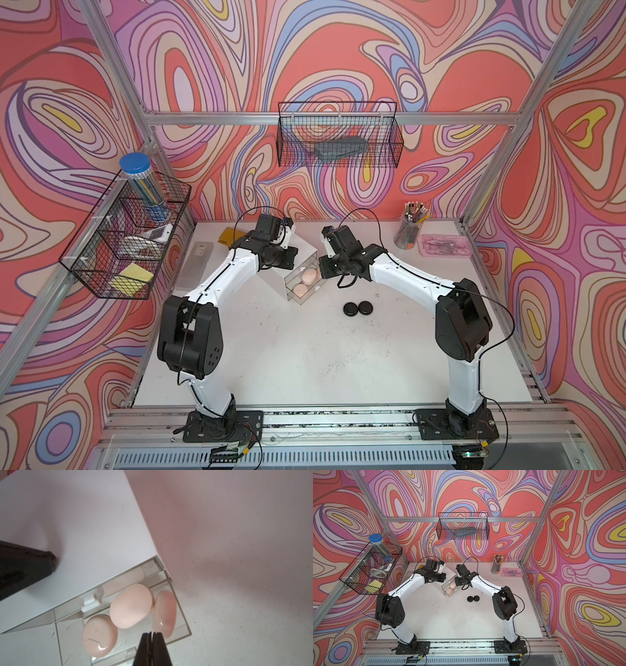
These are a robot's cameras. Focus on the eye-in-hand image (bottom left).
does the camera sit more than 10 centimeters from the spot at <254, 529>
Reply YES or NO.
YES
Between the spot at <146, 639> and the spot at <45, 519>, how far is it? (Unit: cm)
approx. 15 centimeters
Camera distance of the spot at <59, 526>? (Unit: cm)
approx. 12 centimeters
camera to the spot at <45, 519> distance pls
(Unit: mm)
approx. 128 millimeters
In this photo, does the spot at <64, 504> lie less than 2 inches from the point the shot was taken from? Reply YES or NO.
NO
